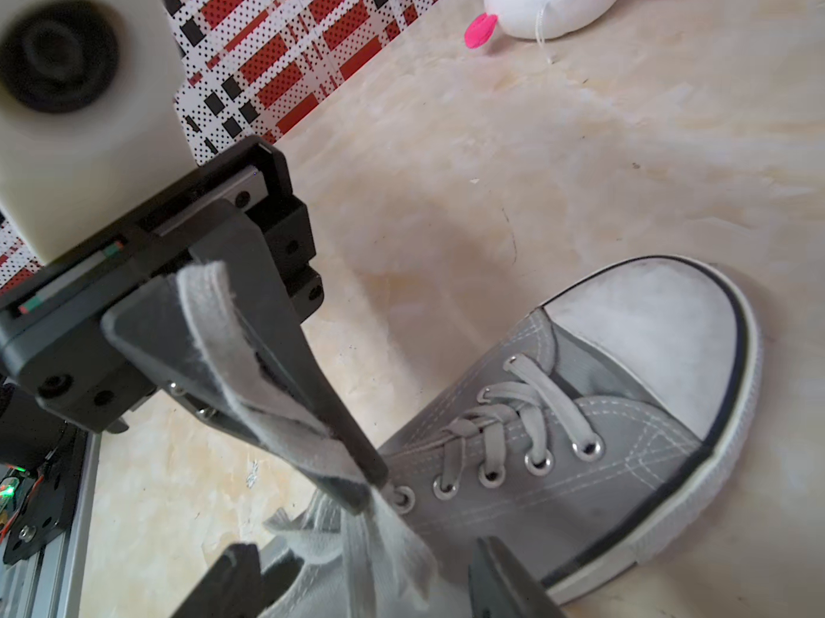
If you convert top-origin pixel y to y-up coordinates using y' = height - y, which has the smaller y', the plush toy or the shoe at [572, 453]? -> the shoe
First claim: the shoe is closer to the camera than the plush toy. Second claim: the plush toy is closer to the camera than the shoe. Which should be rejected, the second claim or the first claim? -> the second claim
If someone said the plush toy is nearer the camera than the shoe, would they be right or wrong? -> wrong
